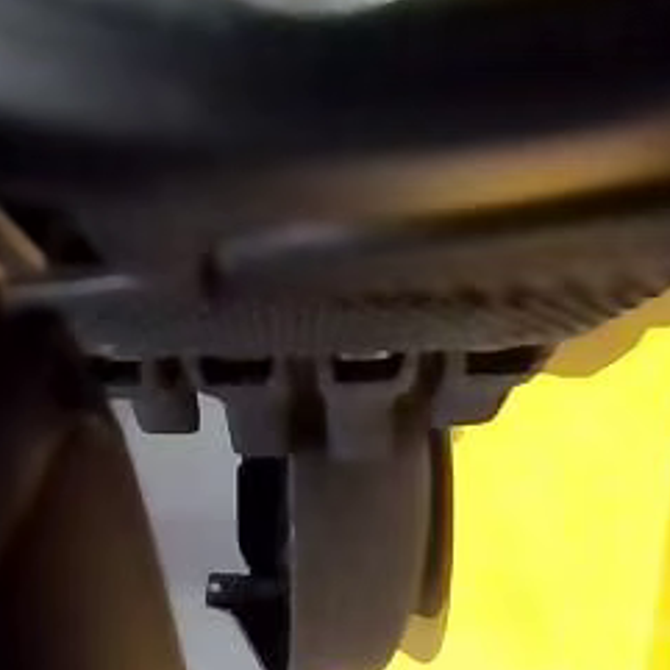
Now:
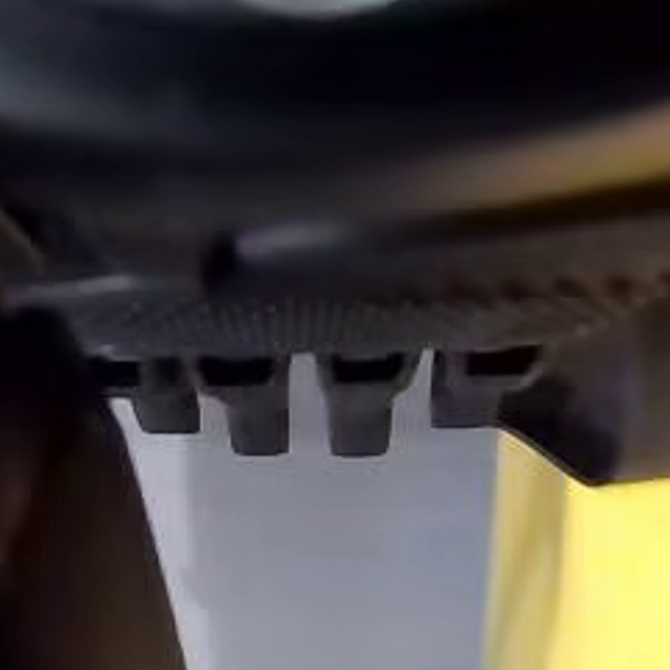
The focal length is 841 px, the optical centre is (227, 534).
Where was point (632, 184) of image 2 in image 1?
on the gripper
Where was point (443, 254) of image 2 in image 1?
on the gripper
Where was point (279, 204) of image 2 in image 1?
on the gripper
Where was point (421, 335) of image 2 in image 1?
on the gripper
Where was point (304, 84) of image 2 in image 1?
on the gripper
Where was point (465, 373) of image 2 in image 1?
on the gripper
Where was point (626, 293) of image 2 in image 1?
on the gripper
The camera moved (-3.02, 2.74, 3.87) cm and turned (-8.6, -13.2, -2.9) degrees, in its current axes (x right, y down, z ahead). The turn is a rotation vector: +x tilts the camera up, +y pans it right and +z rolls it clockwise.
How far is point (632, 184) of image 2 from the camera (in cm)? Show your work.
In image 1: it moves with the camera, so can't triangulate
Estimated depth ≈ 5.9 cm
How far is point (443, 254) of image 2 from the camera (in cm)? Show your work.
In image 1: it moves with the camera, so can't triangulate
Estimated depth ≈ 6.8 cm
